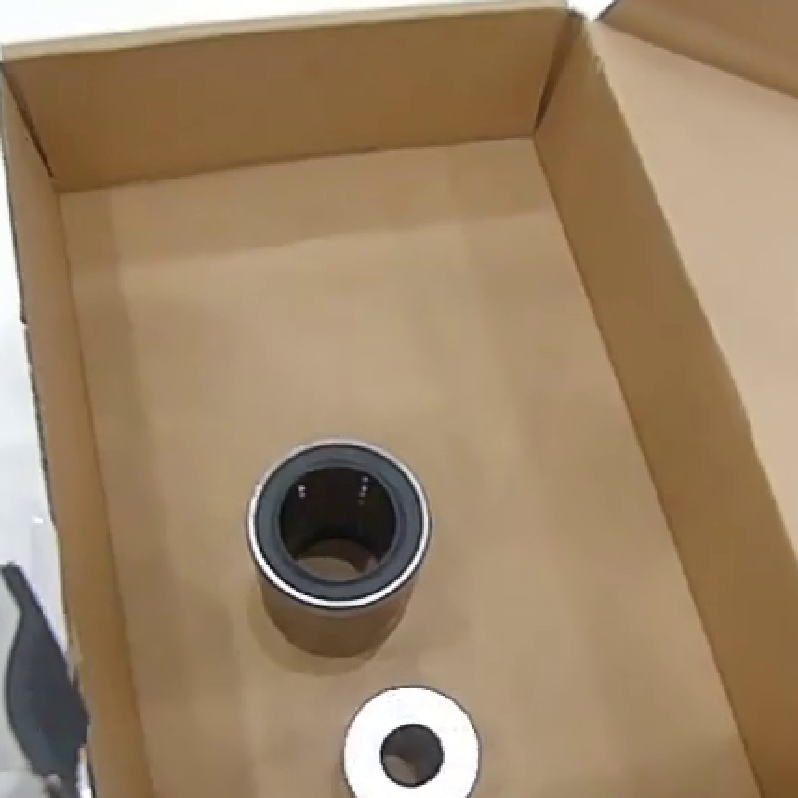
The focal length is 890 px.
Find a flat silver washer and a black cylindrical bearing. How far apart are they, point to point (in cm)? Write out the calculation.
Flat silver washer: at (408, 756), depth ~ 29.2 cm
Black cylindrical bearing: at (339, 542), depth ~ 29.9 cm
Gap across the image ~ 7.4 cm
Depth gap = 29.9 - 29.2 = 0.7 cm
Total distance = sqrt(gap across the image**2 + depth gap**2) = sqrt(7.4**2 + 0.7**2) = 7.4 cm
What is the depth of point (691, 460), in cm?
31.7
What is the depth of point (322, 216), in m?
0.36
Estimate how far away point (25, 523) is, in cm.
30.7
